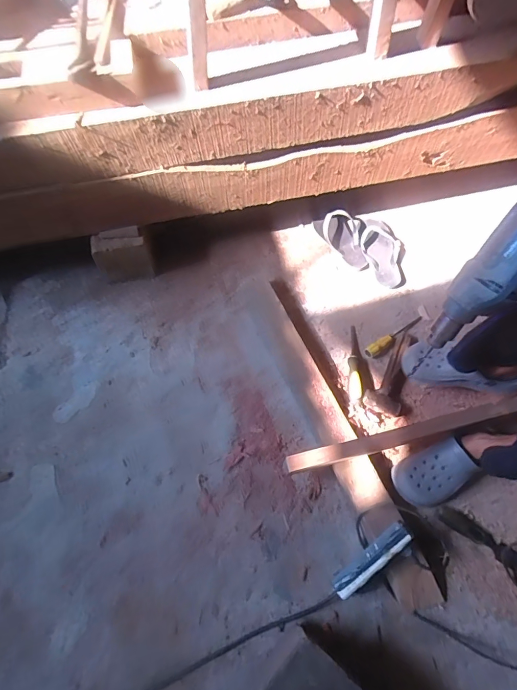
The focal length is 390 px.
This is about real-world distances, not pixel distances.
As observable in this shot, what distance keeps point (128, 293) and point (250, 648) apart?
90.7 cm

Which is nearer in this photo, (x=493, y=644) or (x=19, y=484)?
(x=493, y=644)

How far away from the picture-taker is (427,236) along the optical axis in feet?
4.64

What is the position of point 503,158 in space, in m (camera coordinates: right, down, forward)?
(0.719, -0.547, 1.152)

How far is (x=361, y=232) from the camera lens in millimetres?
1197

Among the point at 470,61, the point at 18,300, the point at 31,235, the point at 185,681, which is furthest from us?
the point at 18,300

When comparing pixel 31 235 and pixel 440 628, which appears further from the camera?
pixel 31 235

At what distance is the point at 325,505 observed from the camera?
0.90 m

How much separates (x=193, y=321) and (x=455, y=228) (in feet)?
3.31

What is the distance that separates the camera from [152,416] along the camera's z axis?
1.00 meters

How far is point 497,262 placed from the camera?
0.45 meters

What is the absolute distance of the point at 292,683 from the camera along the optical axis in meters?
0.67

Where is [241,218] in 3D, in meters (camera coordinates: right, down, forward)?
(-0.047, -0.356, 1.108)

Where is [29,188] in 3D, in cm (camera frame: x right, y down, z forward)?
(-52.2, -35.6, 89.7)

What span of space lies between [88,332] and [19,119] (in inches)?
20.23

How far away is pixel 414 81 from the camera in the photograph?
2.858 ft

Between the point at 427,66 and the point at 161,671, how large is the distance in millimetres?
1426

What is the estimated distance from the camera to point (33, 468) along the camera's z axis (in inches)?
37.21

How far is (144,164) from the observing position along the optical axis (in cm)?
90.8

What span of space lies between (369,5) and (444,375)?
0.87m

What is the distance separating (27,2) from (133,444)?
1068 millimetres

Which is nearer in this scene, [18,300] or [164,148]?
[164,148]

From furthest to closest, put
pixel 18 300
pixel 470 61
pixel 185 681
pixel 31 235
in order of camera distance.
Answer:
pixel 18 300
pixel 31 235
pixel 470 61
pixel 185 681
